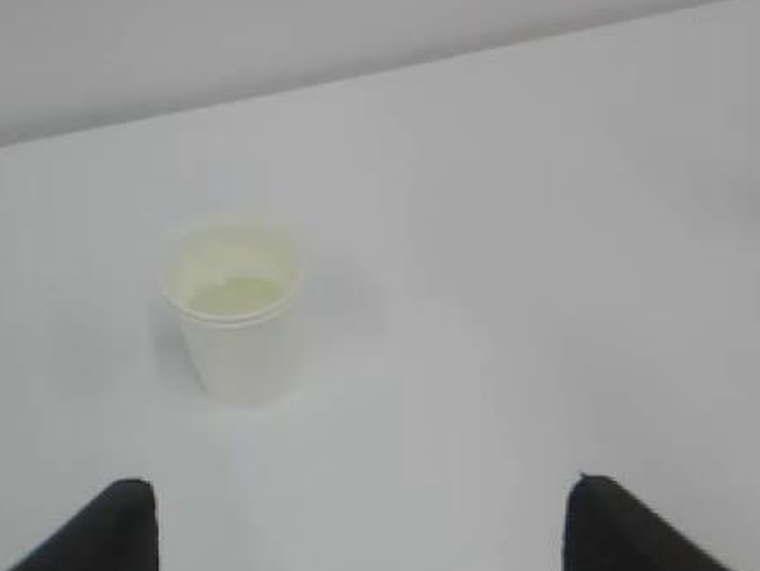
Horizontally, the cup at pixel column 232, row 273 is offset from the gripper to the left.
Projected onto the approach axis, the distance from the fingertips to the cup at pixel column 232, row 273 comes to 34.6 cm.
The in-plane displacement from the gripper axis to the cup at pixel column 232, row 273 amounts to 6.7 cm left and 7.1 cm down.
